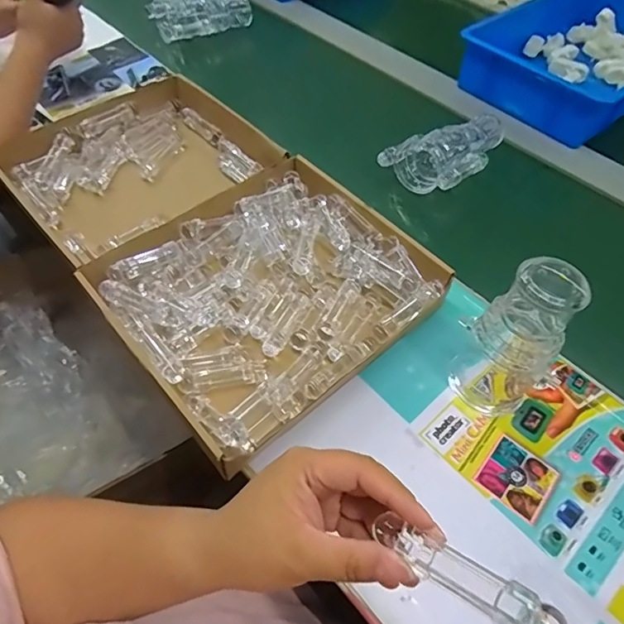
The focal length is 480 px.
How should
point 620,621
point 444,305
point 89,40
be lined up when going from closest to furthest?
point 620,621 < point 444,305 < point 89,40

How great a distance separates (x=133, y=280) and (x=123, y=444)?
290 mm

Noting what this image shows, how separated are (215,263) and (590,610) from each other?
496 millimetres

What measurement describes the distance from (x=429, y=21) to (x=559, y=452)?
1.10 metres

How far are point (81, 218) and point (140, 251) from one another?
152 millimetres

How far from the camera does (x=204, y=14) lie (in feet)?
3.03

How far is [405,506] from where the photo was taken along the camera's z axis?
243 mm

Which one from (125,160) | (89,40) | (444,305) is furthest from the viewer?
(89,40)

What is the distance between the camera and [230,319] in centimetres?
53.2

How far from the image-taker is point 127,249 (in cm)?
53.6

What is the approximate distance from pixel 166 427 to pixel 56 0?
24.24 inches

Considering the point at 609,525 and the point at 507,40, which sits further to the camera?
the point at 507,40

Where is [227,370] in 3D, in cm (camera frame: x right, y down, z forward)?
(-8.7, 6.0, 49.2)

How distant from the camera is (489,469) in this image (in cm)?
45.8

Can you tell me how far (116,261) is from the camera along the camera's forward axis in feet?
1.74

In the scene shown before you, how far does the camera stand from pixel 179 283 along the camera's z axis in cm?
55.0

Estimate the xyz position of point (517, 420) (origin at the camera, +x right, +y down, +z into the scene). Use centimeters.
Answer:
(21.0, 11.0, 48.9)

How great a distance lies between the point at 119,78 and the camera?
0.82 metres

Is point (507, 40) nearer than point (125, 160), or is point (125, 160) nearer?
point (125, 160)

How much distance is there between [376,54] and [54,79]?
1.943ft

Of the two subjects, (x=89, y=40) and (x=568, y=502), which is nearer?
(x=568, y=502)

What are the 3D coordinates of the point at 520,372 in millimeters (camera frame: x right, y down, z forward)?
(185, 53, 425)

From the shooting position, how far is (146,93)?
28.62 inches
